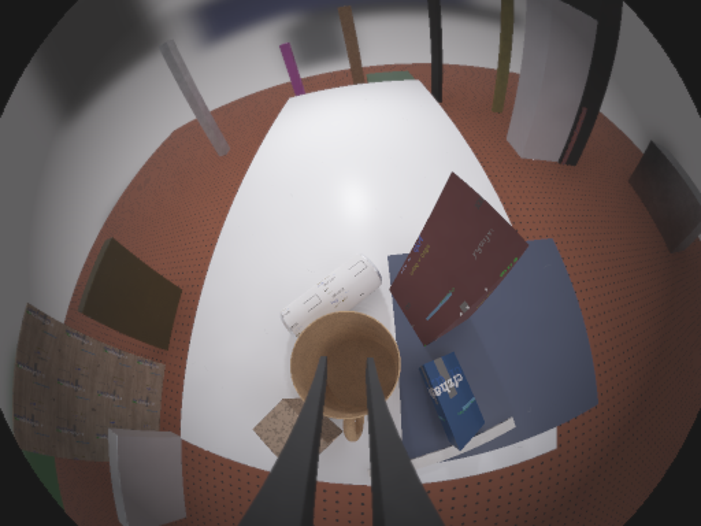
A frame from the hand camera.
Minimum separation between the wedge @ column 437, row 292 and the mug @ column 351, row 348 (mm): 41
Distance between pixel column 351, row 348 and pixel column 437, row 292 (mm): 130
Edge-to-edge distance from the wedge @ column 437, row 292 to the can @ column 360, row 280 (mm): 15
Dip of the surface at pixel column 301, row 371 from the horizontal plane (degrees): 90
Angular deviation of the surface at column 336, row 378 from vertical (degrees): 89
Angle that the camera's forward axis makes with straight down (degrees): 32
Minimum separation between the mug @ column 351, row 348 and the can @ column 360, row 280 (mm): 23
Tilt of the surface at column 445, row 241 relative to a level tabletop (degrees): 67
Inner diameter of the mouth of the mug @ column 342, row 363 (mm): 90
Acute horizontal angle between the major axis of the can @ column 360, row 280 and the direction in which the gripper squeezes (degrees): 38
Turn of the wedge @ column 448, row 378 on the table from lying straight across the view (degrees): 71
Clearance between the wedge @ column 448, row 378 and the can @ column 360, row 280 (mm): 111
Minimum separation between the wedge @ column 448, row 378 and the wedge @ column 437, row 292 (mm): 22
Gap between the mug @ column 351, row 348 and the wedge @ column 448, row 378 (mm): 26
